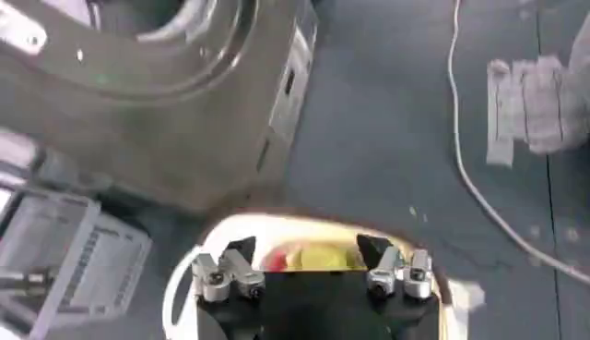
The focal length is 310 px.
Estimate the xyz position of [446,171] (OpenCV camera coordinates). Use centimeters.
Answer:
(28.9, -0.5, 58.2)

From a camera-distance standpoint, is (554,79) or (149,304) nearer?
(554,79)

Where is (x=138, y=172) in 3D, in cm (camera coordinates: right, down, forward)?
(-22.3, -0.2, 43.0)

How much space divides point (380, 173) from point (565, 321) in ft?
1.19

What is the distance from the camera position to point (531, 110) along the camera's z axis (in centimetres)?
56.0

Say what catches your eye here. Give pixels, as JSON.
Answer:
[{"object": "basket", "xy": [277, 226]}]

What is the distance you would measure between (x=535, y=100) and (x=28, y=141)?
0.78m

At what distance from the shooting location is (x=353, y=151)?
0.69 meters

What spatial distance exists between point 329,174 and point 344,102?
0.19 meters

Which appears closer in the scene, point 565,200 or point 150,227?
point 565,200

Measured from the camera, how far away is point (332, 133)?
0.73 meters

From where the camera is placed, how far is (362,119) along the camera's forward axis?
0.71m

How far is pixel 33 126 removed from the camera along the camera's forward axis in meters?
0.33

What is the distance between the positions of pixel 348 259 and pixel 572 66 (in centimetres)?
55.1

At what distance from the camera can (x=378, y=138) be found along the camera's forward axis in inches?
26.59

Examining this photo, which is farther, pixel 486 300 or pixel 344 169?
pixel 344 169

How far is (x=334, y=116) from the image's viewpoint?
29.60 inches

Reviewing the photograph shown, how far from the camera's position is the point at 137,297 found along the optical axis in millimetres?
765
